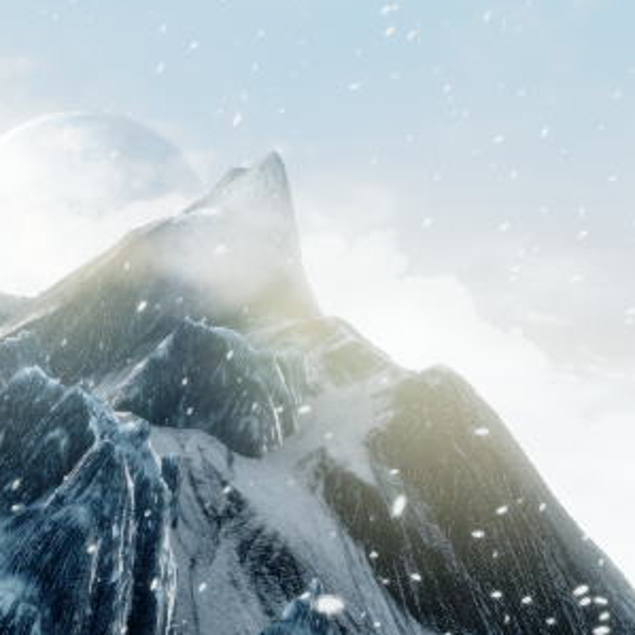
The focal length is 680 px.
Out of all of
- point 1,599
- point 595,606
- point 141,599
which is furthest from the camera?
point 595,606

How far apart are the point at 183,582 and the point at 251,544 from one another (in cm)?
237

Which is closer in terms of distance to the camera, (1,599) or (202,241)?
(1,599)

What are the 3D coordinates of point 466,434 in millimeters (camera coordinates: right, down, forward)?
(4625, 3864, 24347)

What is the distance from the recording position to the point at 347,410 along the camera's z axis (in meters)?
26.0

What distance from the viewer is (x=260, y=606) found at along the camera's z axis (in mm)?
15474

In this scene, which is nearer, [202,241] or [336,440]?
[336,440]

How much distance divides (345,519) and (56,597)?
9642mm

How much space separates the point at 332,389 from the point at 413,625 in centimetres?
1221

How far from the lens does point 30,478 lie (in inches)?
552

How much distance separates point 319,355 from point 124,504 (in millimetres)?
18049

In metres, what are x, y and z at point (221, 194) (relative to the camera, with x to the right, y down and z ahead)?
(-8.11, -10.01, 55.10)

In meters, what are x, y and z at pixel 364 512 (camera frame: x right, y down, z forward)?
(1.08, 5.41, 19.89)

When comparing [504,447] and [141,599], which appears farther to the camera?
[504,447]

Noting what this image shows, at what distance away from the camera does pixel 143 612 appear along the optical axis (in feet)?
42.8

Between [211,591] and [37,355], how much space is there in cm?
2215

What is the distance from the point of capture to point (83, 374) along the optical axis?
112ft

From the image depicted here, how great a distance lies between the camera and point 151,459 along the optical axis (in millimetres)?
16141

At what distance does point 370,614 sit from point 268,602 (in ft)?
7.93

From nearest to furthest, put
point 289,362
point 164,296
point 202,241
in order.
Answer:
point 289,362, point 164,296, point 202,241

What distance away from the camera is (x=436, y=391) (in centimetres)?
2538

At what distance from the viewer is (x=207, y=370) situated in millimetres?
23280

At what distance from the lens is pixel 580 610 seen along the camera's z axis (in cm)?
2075
